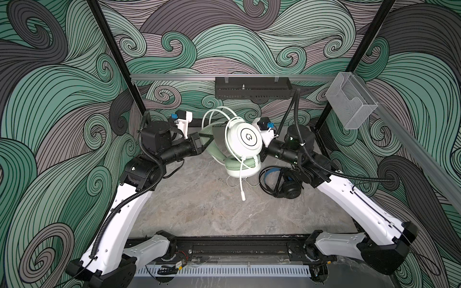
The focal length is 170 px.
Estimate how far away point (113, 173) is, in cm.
87.6
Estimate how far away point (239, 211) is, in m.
0.865
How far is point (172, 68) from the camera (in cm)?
96.3
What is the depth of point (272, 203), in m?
0.897
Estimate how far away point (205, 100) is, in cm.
113.4
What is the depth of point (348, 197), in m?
0.427
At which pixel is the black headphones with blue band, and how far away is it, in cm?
(285, 188), 86.7 cm
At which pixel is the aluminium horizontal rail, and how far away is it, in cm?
(134, 78), 97.2 cm
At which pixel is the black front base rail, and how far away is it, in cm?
(279, 248), 76.7 cm
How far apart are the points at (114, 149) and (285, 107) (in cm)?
103.6
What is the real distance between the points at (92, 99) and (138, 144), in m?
0.424
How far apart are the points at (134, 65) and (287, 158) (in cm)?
92.8
